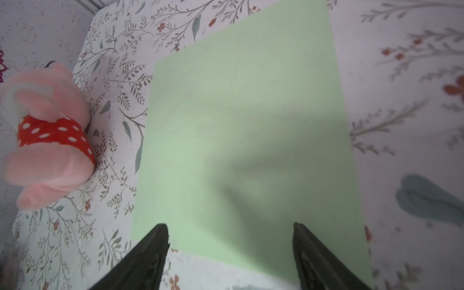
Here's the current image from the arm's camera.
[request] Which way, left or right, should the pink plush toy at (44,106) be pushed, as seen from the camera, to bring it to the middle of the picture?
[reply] right
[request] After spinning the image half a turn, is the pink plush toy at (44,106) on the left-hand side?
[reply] no
